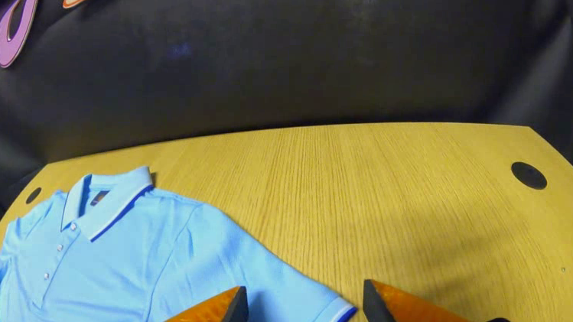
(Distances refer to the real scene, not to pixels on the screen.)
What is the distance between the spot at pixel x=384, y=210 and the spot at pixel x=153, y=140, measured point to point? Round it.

~14 in

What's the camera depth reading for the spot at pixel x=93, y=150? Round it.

~14 in

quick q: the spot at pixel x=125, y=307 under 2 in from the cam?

No

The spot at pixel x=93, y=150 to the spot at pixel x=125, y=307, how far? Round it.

~15 in

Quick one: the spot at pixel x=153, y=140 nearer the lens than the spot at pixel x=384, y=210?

No

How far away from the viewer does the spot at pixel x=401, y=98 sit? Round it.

~12 in

